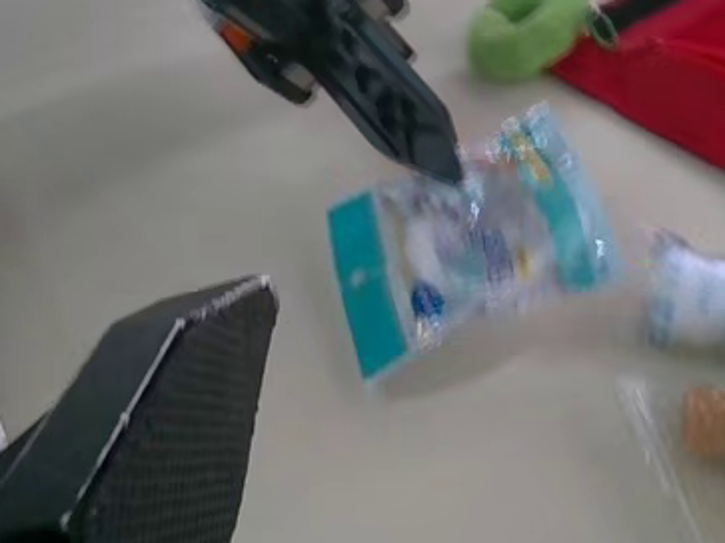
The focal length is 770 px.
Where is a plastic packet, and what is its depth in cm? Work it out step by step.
Pixel: (434, 258)
Edges: (341, 289), (592, 187)
Span in the image = sqrt((592 - 341)**2 + (289 - 187)**2) = 271 px
Physical span ~ 9.7 cm
Depth = focal length * physical span / span in the image = 770 * 9.7 / 271 = 27.6 cm
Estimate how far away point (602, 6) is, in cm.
40.0
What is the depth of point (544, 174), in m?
0.28
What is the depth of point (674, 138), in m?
0.34
